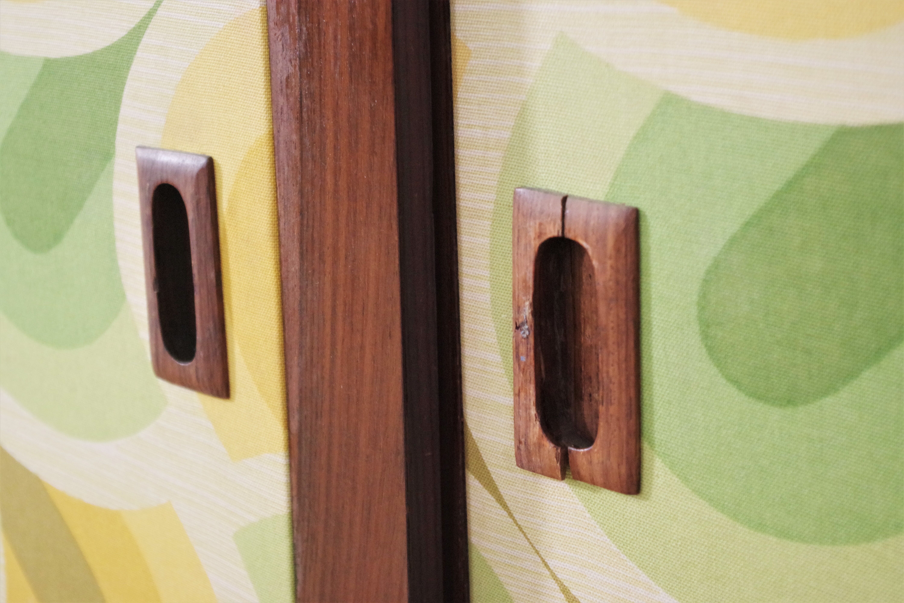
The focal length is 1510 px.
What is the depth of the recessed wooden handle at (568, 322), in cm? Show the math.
Opposite edges: (576, 196), (576, 480)
Physical size ~ 7.9 cm
Apparent size = 480 - 196 = 284 px
Depth = focal length * physical size / apparent size = 1510 * 7.9 / 284 = 42.0 cm
